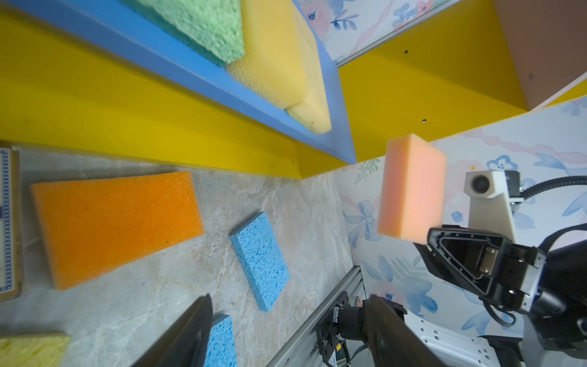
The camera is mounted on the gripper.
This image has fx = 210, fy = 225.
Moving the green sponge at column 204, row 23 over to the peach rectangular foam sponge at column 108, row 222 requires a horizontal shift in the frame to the left.
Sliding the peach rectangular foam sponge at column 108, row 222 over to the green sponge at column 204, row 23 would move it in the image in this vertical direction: up.
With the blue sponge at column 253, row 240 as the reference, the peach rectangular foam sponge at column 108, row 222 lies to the left in the picture.
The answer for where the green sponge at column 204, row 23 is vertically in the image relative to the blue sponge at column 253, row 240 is up.
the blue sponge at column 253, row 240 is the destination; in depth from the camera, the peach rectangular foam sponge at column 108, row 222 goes farther
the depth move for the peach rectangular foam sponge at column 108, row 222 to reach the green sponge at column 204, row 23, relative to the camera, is closer
